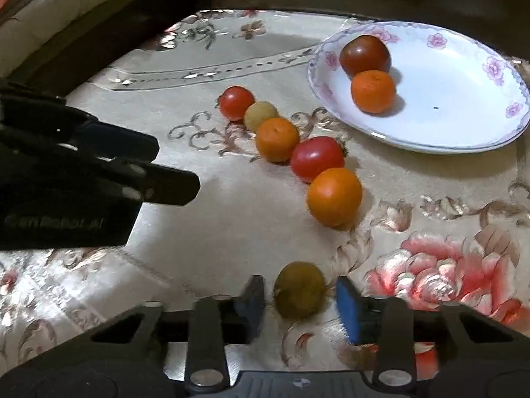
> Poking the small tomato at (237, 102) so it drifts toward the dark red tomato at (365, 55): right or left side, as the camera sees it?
left
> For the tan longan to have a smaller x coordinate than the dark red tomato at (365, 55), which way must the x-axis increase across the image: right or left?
right
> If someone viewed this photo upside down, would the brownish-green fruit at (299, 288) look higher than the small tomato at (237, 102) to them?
yes
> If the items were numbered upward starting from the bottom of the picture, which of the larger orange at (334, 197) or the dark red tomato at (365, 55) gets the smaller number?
the larger orange
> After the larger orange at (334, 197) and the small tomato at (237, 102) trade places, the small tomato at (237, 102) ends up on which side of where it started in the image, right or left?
right
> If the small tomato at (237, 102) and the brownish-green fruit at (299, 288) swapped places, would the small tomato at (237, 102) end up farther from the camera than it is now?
no
